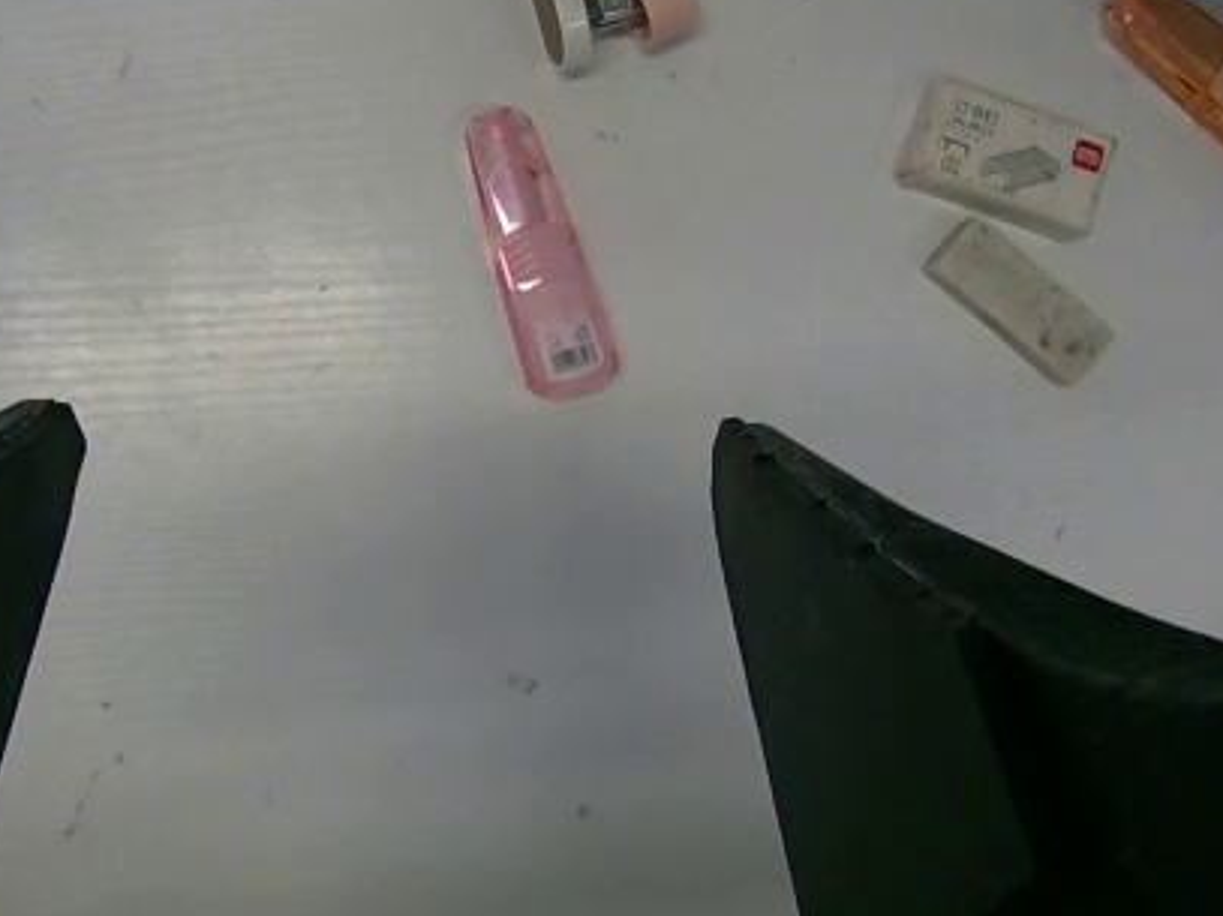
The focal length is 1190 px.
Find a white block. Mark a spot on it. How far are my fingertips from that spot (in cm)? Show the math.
Where the fingertips would meet: pixel (387, 437), depth ≈ 14.9 cm
White block: pixel (972, 265), depth ≈ 34.1 cm
Forward = object depth - fingertip depth = 34.1 - 14.9 = 19.2 cm
Right of the fingertips ≈ 16.2 cm
Down from the fingertips ≈ -2.8 cm
Straight-line distance = √(forward² + right² + down²) = √(19.2² + 16.2² + (-2.8)²) = 25.3 cm
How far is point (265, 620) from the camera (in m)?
0.334
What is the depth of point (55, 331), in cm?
33.8
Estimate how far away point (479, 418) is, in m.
0.341
